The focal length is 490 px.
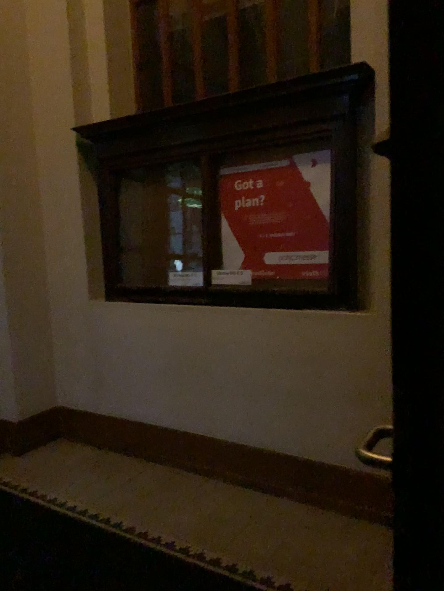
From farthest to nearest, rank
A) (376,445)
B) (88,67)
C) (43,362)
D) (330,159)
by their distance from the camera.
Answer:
(43,362) > (88,67) > (330,159) > (376,445)

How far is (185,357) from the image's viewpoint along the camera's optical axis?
283 cm

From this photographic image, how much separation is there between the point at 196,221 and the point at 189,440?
50.3 inches

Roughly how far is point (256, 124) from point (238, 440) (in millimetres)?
1680

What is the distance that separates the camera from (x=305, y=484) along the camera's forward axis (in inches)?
96.4

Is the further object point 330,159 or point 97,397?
point 97,397

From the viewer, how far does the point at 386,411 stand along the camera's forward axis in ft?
7.38

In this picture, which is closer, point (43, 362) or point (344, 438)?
point (344, 438)

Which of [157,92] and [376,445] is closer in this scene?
[376,445]

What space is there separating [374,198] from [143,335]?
5.08 feet

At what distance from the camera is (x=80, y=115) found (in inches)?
122

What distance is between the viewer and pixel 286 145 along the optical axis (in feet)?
7.97

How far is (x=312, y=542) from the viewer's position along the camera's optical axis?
2.10 metres

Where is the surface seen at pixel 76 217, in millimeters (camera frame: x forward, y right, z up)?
(3215, -951, 474)

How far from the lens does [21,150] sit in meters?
3.12

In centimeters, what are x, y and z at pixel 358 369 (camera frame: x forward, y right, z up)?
(227, 64, -37)

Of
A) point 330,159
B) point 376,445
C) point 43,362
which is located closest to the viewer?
point 376,445

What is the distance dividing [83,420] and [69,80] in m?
2.21

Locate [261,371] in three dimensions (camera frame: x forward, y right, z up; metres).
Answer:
(2.56, 0.21, -0.43)

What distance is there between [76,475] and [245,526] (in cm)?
109

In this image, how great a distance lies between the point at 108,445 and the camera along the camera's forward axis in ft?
10.4

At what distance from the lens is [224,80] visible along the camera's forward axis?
3127 mm

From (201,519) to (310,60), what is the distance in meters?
2.41
